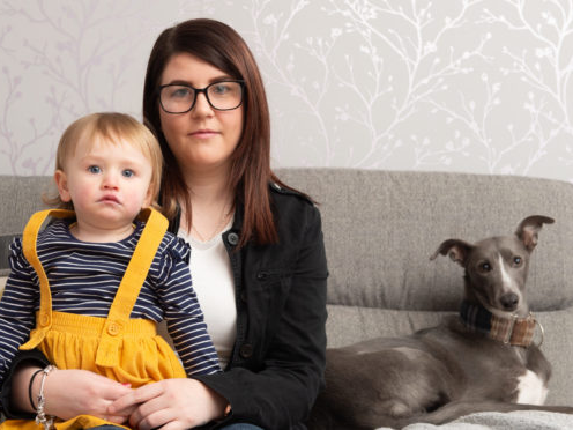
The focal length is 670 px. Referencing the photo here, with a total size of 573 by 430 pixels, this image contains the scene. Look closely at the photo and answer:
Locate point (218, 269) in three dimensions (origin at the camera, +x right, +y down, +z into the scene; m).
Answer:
(-0.15, 0.12, 1.52)

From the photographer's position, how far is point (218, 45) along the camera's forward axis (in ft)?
4.83

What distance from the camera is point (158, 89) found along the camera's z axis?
1530 mm

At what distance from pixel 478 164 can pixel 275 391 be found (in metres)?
1.33

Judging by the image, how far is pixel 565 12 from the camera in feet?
7.56

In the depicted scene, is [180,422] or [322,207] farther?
[322,207]

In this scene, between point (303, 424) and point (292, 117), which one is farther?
point (292, 117)

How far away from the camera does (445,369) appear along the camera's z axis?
1.73m

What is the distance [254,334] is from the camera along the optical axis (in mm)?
1480

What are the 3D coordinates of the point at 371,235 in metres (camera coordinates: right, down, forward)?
(0.25, 0.06, 1.98)

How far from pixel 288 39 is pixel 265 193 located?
39.1 inches

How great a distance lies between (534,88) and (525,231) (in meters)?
0.73

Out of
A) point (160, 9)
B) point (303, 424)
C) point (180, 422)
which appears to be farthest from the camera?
point (160, 9)

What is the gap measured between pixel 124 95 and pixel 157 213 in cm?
112

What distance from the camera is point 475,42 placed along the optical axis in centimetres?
232

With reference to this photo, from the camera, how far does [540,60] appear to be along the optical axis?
232cm

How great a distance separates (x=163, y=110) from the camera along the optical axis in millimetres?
1503

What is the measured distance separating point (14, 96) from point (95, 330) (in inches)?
56.3

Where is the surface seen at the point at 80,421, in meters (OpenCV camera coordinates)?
(-0.38, 0.39, 1.24)

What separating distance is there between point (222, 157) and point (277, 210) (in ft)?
0.61

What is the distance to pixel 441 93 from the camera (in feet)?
7.71

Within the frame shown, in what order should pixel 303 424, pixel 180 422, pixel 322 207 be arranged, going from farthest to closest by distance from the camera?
pixel 322 207 > pixel 303 424 > pixel 180 422

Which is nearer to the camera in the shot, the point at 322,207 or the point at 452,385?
the point at 452,385
